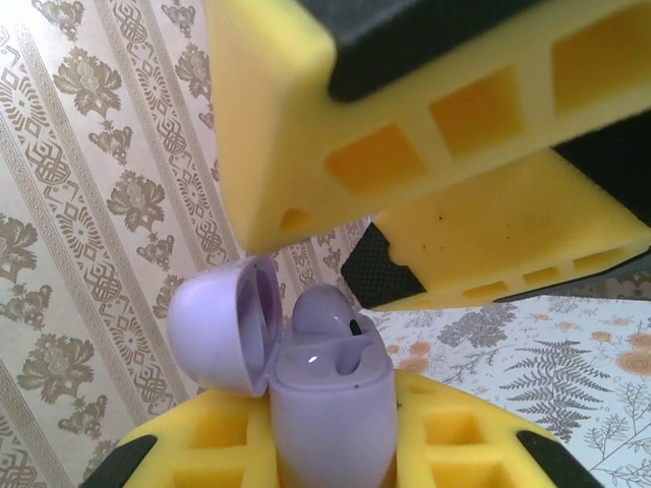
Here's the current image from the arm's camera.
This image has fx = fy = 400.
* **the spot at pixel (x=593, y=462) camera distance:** 12.5 inches
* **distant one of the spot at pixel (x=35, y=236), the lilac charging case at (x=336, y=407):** the spot at pixel (x=35, y=236)
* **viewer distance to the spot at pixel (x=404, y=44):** 1.1 inches
